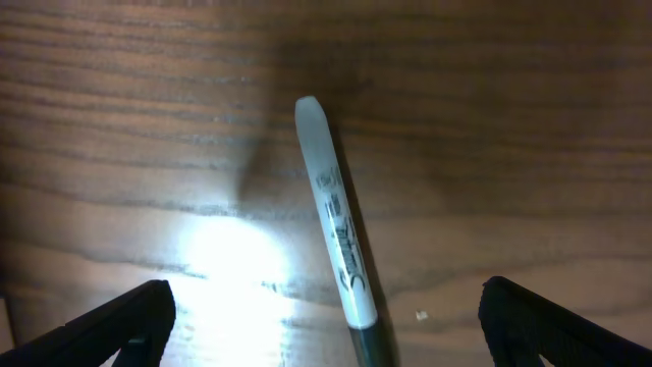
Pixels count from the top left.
> Estimate the camera's range to the spot at pixel (146, 139). I need it in centimeters.
approx. 12.3cm
> Estimate the camera's range to the dark cap @ (374, 346). I need it in centimeters.
approx. 13.4cm
> Estimate the camera's range to the spot at pixel (247, 326). I need it in centimeters.
approx. 14.1cm
> Estimate the camera's range to the spot at pixel (511, 24). I need it in centimeters.
approx. 10.8cm
> Estimate the camera's range to the spot at pixel (69, 14). I need it in centimeters.
approx. 11.3cm
> Estimate the camera's range to the spot at pixel (533, 96). I need it in centimeters.
approx. 11.3cm
> What's the z-distance of the spot at pixel (492, 318) from the camera? I need it in centimeters.
approx. 8.7cm
